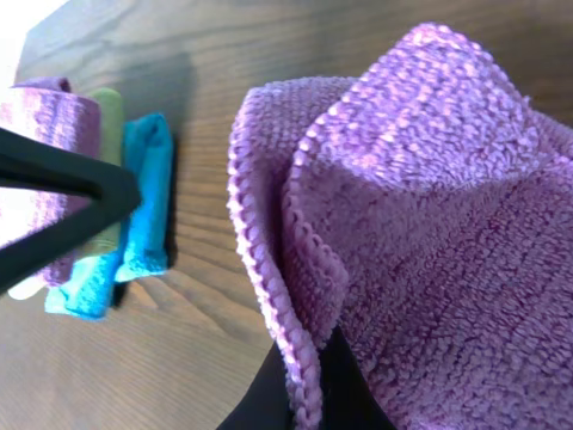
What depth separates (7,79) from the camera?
0.784 meters

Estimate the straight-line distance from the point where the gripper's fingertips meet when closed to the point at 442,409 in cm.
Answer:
5.4

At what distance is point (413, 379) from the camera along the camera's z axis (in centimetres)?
12.1

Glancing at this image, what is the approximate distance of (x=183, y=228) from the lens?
0.280m

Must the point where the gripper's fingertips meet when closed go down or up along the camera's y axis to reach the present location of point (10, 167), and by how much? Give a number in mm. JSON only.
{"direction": "up", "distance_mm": 49}

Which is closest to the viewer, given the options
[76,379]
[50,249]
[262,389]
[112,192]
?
[262,389]

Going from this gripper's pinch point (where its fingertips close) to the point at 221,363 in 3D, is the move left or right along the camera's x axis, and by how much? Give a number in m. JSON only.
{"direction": "left", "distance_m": 0.044}

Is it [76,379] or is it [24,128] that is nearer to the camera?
[24,128]

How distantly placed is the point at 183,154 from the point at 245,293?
0.404 ft

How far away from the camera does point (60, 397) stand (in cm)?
36.3

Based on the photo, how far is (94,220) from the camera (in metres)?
0.133

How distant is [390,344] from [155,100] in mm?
289

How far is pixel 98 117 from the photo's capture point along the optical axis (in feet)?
0.852

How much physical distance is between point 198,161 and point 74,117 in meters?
0.080

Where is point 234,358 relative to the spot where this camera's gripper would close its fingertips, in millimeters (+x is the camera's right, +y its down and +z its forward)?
(-35, 50, 133)

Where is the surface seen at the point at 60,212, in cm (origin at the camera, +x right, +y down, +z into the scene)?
(-13.8, -0.2, 24.3)

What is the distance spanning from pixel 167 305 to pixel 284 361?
22.8cm

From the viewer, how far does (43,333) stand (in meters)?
0.409

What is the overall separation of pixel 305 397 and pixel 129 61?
15.51 inches

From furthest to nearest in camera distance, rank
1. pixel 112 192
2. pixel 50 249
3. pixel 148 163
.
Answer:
pixel 148 163 > pixel 112 192 > pixel 50 249

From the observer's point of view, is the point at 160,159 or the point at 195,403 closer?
the point at 195,403

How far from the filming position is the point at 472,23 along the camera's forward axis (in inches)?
6.46

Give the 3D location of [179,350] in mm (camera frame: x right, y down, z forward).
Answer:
(-71, 90, 261)

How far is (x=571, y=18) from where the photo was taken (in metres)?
0.139

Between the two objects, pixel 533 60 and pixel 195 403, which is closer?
pixel 533 60

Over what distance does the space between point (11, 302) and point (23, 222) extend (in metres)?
0.313

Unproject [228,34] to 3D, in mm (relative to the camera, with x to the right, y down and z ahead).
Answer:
(-41, -131, 281)
